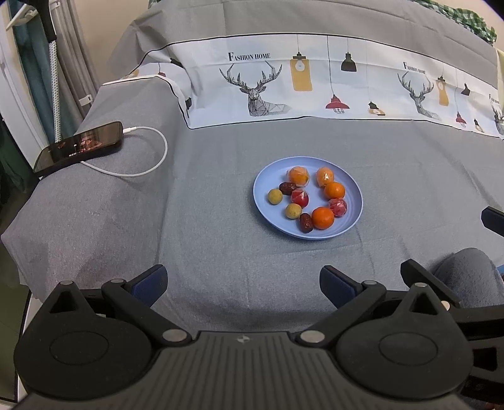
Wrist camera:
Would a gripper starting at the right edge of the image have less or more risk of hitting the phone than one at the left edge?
less
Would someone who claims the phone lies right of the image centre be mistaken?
yes
